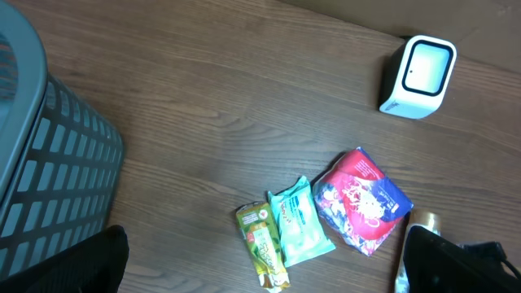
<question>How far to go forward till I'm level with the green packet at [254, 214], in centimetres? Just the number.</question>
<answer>25.7</answer>
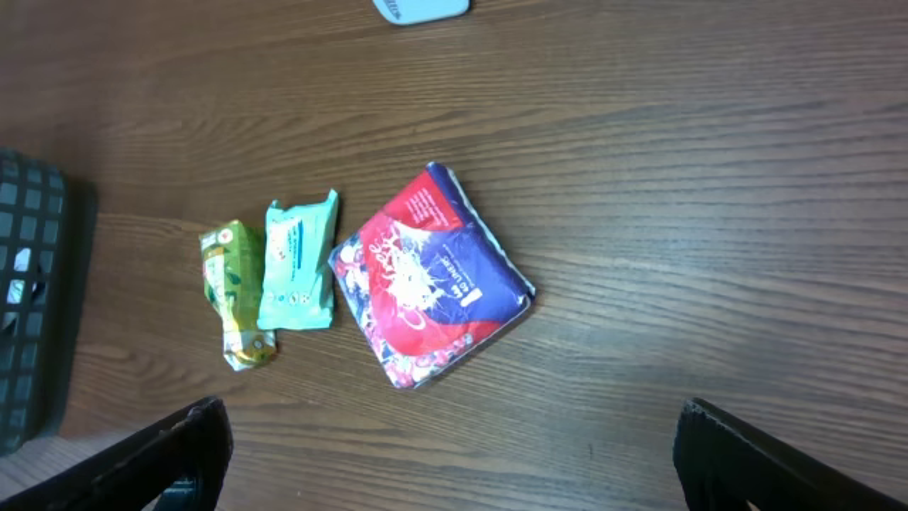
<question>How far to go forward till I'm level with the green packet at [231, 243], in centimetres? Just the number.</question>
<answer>33.8</answer>
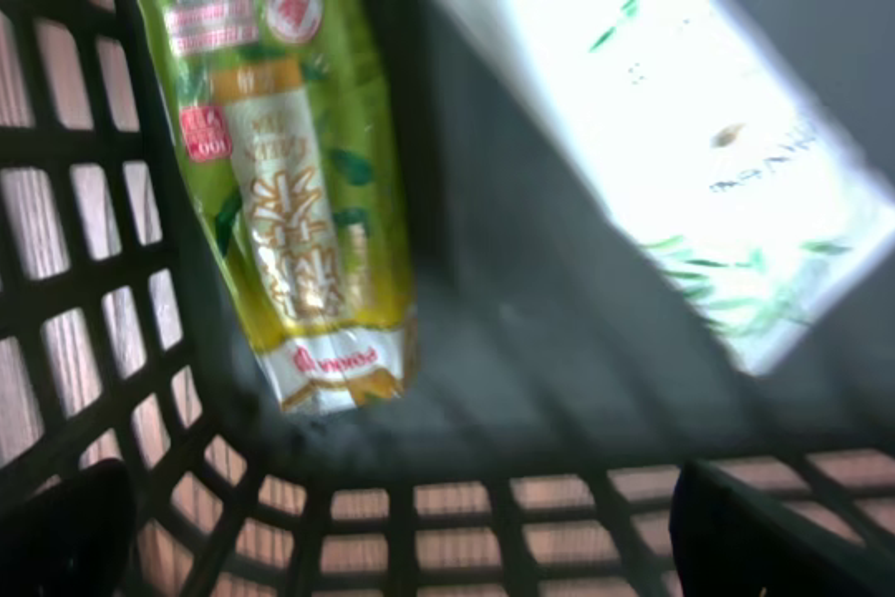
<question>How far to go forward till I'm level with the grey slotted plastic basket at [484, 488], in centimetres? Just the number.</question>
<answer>7.7</answer>
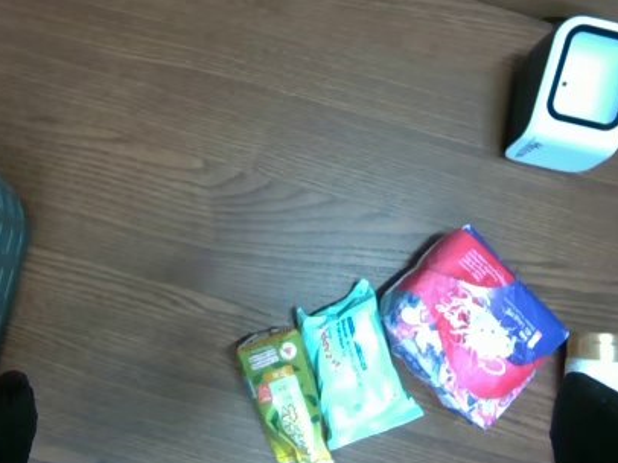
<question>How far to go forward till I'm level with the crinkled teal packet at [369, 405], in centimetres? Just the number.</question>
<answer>24.8</answer>
